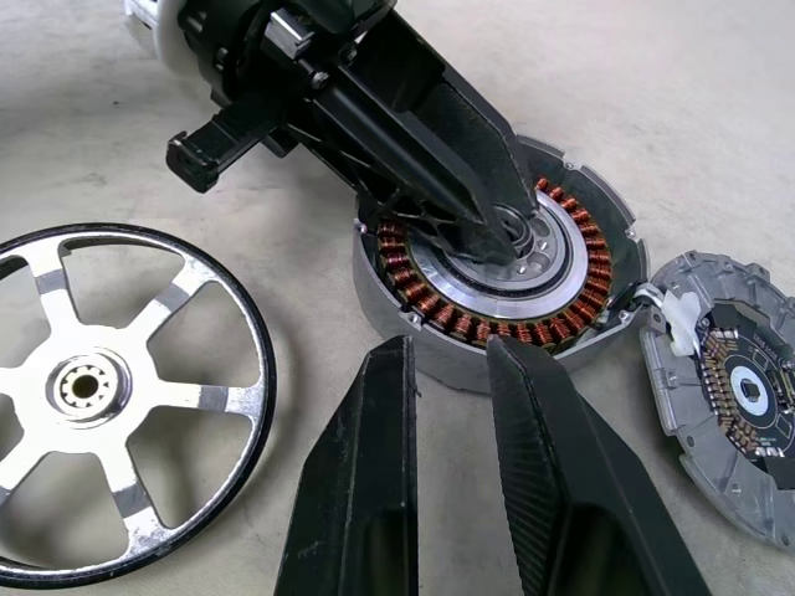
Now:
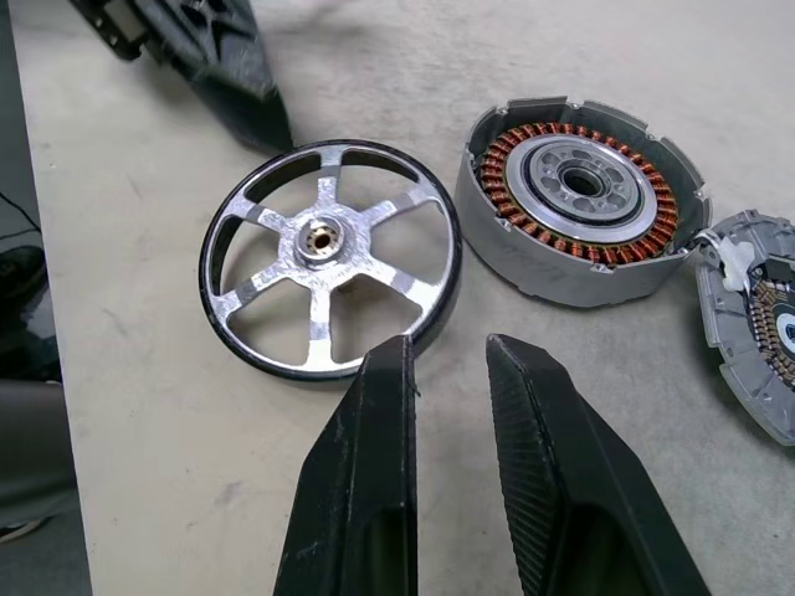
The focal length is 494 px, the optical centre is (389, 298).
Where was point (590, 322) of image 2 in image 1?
hidden
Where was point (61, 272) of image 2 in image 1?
out of view
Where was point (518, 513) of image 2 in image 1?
on the gripper
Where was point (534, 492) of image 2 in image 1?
on the gripper
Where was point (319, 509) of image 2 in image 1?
on the gripper
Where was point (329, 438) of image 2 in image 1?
on the gripper
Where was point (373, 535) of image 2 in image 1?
on the gripper
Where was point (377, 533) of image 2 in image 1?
on the gripper
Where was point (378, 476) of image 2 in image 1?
on the gripper
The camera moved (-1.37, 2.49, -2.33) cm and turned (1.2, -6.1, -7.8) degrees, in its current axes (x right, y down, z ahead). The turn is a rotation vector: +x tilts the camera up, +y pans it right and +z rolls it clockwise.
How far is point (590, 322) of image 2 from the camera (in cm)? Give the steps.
In image 1: hidden, so can't triangulate
Depth by eye ≈ 13.1 cm
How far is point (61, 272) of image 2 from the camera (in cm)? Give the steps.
In image 1: out of view, so can't triangulate
Depth by eye ≈ 12.1 cm
